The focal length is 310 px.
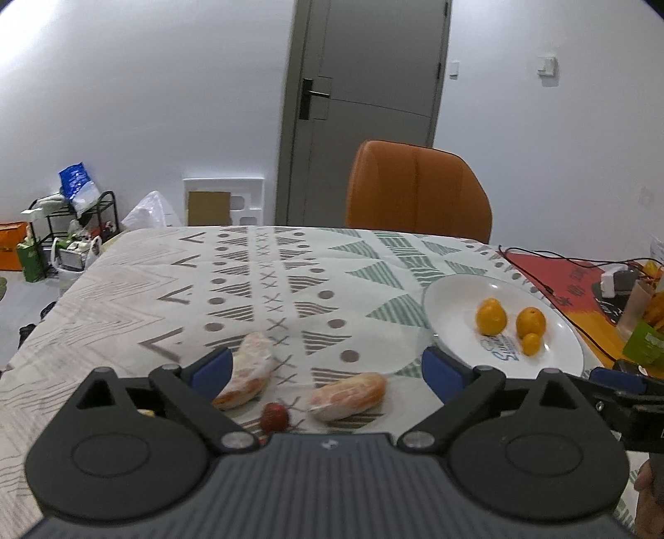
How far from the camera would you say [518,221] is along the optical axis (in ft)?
3.415

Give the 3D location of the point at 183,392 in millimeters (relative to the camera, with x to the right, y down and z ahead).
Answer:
(-42, 33, 77)

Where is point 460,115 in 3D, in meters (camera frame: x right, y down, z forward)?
(0.685, -0.850, 1.354)

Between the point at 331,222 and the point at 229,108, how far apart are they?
0.875 m

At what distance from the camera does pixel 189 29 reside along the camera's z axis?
3.581ft

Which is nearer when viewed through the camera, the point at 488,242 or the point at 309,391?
the point at 309,391

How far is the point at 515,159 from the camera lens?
1.019 metres

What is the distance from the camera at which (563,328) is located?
296 mm

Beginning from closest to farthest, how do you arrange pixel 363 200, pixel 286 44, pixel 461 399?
pixel 461 399, pixel 363 200, pixel 286 44

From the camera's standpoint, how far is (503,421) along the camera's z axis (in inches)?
2.30

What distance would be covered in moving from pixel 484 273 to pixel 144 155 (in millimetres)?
1717

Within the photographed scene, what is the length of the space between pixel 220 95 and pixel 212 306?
1479mm

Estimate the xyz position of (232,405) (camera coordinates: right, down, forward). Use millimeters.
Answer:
(-73, 96, 210)

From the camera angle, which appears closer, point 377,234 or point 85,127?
point 377,234

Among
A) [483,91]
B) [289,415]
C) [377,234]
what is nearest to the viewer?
[289,415]

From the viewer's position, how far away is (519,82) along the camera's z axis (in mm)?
893

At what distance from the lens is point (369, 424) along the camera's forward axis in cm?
21.7

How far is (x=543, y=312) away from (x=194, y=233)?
0.534 metres

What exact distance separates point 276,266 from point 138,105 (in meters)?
1.573

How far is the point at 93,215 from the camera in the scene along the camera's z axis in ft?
4.558

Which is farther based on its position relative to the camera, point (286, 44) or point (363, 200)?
point (286, 44)

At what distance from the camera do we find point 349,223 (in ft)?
2.333

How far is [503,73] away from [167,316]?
1486 millimetres
